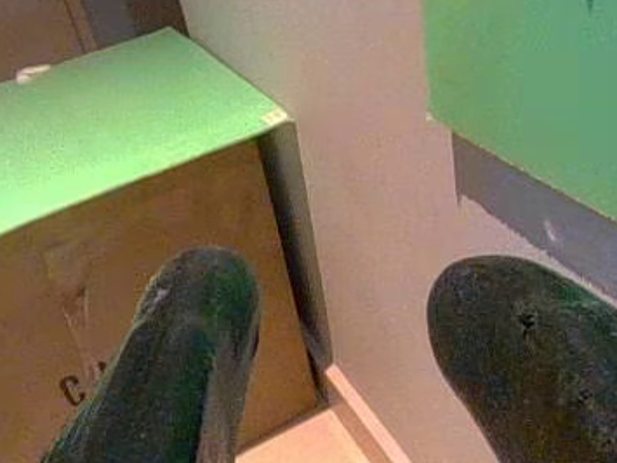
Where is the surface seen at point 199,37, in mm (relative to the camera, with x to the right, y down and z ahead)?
(-152, -267, 973)

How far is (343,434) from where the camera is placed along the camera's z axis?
0.993 m

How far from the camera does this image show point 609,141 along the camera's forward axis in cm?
30.9

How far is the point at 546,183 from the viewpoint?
0.362 meters

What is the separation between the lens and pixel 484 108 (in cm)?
39.1

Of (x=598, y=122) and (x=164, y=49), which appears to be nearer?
(x=598, y=122)

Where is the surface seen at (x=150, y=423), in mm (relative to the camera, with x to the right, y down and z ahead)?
(-14, 17, 62)

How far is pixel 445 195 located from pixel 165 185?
1.191ft

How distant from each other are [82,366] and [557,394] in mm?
831

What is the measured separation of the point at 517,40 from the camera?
0.341 metres

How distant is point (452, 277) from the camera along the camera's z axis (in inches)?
3.94

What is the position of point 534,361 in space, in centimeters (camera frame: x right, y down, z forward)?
(2.4, 1.4, 7.6)

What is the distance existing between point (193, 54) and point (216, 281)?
90.1cm

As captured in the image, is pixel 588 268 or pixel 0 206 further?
pixel 0 206

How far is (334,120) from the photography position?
25.74 inches

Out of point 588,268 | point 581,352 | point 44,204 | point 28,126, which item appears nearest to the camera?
point 581,352

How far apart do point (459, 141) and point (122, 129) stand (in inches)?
19.06

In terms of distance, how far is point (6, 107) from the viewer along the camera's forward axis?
3.108 ft

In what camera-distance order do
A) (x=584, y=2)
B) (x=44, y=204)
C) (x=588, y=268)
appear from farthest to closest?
1. (x=44, y=204)
2. (x=588, y=268)
3. (x=584, y=2)

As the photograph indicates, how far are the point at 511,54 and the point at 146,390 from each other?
12.74 inches

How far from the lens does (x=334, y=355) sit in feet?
3.060

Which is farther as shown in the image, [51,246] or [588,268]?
[51,246]

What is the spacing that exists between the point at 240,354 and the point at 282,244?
30.85 inches
